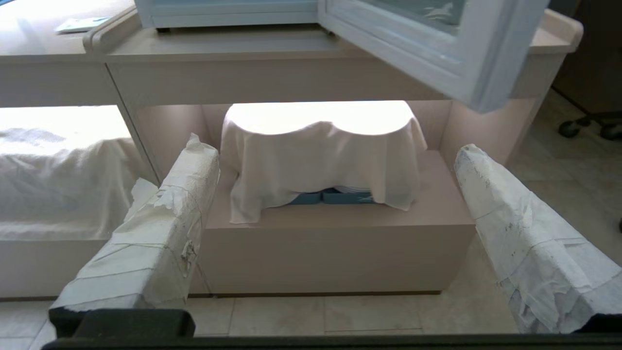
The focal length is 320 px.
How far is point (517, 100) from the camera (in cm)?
70.4
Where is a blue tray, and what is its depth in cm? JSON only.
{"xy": [333, 197], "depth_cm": 95.1}
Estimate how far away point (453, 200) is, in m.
0.971
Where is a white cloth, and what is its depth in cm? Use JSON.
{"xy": [301, 146], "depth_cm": 84.3}
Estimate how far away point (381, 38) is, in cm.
45.3
